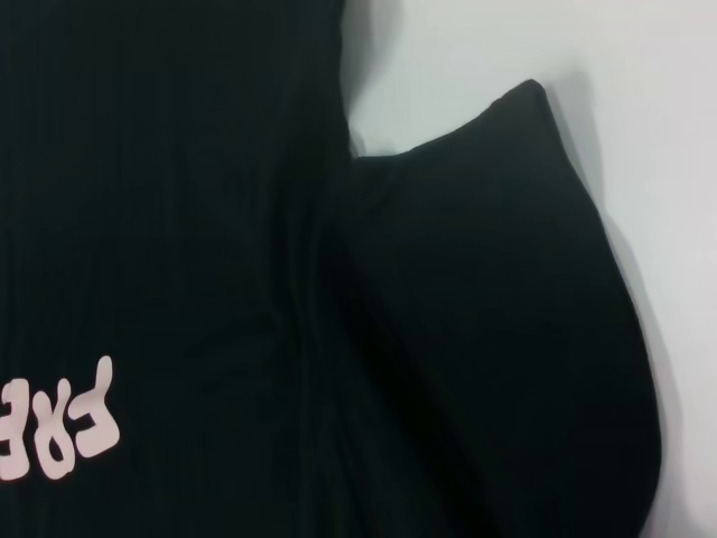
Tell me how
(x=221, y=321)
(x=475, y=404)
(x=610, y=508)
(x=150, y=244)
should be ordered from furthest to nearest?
(x=150, y=244)
(x=221, y=321)
(x=475, y=404)
(x=610, y=508)

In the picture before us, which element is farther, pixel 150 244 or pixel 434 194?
pixel 150 244

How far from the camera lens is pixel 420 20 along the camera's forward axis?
25.9 cm

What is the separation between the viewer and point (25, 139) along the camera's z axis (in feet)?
1.383

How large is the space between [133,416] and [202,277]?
0.244ft

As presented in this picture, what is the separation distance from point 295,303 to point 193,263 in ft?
0.222

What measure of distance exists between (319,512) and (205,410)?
0.073 metres

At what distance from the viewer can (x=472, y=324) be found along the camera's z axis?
0.741 ft

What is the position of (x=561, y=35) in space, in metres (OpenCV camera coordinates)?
(0.064, -0.077, 0.225)

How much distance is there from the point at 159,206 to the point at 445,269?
0.540 feet

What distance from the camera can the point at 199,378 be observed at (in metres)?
0.297

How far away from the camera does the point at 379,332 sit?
246 millimetres

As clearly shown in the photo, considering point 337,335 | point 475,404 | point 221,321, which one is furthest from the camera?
point 221,321

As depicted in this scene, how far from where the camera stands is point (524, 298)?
216mm

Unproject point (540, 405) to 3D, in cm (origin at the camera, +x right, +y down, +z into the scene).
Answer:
(5.3, 4.1, 20.8)

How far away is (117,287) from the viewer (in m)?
0.343

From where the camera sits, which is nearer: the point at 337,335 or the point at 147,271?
the point at 337,335

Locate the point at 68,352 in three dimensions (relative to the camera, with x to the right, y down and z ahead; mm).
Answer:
(-156, 43, 359)

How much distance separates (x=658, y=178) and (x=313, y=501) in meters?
0.162

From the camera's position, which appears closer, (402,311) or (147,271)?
(402,311)

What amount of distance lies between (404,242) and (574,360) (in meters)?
0.074

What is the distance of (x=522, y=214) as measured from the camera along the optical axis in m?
0.221

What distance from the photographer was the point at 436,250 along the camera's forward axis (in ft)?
0.780
